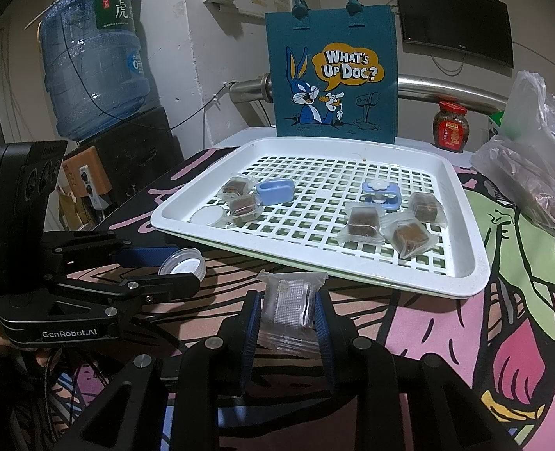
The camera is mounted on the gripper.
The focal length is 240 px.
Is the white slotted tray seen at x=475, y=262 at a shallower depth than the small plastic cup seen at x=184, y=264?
Yes.

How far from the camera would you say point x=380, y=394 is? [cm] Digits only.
4.9

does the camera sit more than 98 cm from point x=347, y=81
No.

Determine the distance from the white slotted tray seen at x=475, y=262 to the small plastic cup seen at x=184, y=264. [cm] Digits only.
22.7

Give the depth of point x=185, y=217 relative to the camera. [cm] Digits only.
26.8

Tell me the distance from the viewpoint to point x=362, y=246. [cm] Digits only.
19.3

